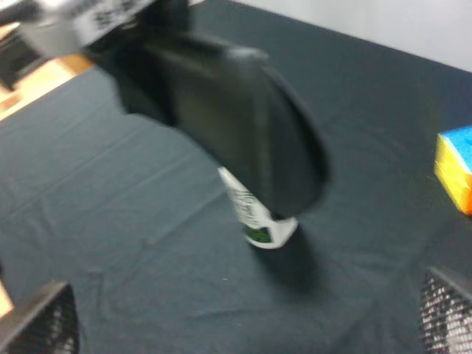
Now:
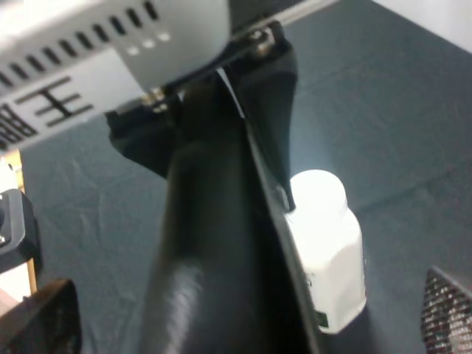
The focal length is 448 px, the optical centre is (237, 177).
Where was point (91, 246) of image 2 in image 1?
[47, 241]
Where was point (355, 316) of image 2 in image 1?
[290, 235]
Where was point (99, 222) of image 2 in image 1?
[48, 221]
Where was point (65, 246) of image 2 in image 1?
[20, 248]
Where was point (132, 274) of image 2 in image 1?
[93, 253]
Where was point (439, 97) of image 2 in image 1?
[317, 64]
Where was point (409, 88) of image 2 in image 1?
[293, 62]
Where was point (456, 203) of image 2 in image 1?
[346, 135]
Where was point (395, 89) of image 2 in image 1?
[282, 64]
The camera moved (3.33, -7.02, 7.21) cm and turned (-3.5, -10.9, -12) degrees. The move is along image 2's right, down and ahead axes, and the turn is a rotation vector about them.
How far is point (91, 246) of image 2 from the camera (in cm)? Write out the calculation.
Same point in image 1: (47, 241)
Lens distortion: small
With the camera's turn undone = (47, 241) rotated by (3.5, 10.9, 12) degrees = (136, 181)
Disparity in y = 181 - 246 = -65 px
Pixels from centre = 181 - 177 = 4 px
Depth = (focal length * move down - pixels from centre * move ahead) / disparity = (448 * (-7.02) - 4 * 7.21) / (-65) = (-3144.96 - 28.84) / (-65) = -3173.8 / (-65) = 48.8 cm
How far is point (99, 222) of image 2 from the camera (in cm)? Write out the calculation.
Same point in image 1: (48, 221)
Lens distortion: small
With the camera's turn undone = (48, 221) rotated by (3.5, 10.9, 12) degrees = (140, 163)
Disparity in y = 163 - 222 = -59 px
Pixels from centre = 163 - 177 = -14 px
Depth = (focal length * move down - pixels from centre * move ahead) / disparity = (448 * (-7.02) - (-14) * 7.21) / (-59) = (-3144.96 - (-100.94)) / (-59) = -3044.02 / (-59) = 51.6 cm
